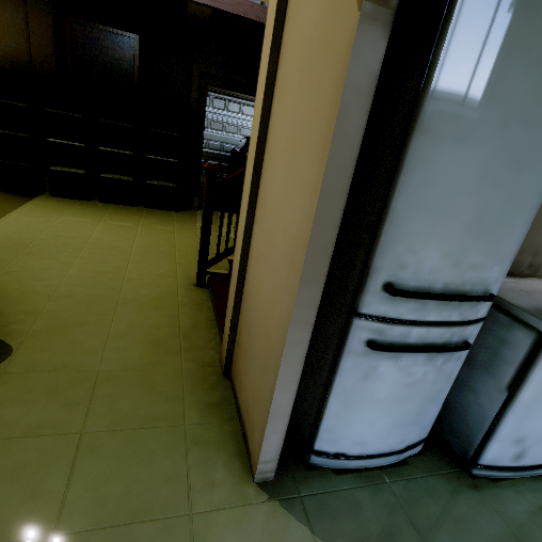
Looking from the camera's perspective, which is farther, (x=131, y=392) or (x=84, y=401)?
(x=131, y=392)

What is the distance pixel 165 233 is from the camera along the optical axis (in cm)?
503

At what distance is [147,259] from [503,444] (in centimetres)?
362

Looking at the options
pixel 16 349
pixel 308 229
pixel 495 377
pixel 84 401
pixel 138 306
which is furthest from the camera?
pixel 138 306

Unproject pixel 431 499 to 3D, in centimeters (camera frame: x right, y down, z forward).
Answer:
(82, 117, 163)

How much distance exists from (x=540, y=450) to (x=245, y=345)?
1.75 meters

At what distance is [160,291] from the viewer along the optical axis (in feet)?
10.7

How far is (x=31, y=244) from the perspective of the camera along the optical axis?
378 cm

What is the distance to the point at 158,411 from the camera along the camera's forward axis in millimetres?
1890

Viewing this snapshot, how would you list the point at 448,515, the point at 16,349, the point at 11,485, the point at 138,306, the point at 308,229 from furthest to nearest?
1. the point at 138,306
2. the point at 16,349
3. the point at 448,515
4. the point at 11,485
5. the point at 308,229

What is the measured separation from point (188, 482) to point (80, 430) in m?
0.63

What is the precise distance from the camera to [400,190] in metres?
1.23

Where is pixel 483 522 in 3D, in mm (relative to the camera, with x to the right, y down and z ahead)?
(1048, 1238, 1556)

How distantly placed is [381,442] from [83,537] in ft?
4.51

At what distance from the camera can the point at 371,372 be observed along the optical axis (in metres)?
1.51

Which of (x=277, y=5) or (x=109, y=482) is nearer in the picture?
(x=109, y=482)

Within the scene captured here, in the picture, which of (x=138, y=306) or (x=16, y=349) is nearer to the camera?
(x=16, y=349)

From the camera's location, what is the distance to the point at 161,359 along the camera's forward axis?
2.33m

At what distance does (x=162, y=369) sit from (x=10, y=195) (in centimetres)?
483

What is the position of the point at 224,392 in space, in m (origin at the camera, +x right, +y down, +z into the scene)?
(-0.29, 0.78, 2.13)

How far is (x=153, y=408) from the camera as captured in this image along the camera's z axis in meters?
1.91

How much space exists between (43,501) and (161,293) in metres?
2.02

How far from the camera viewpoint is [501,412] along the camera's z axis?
1687 mm
